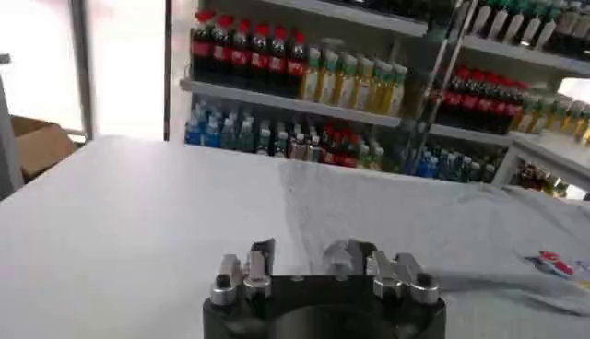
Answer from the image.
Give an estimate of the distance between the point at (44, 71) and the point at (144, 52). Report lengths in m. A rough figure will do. 0.6 m
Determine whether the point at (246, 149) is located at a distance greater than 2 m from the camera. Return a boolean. false
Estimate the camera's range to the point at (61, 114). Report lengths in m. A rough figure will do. 1.8 m
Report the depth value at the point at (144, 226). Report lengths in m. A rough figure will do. 0.3 m
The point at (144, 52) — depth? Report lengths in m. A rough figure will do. 1.7 m
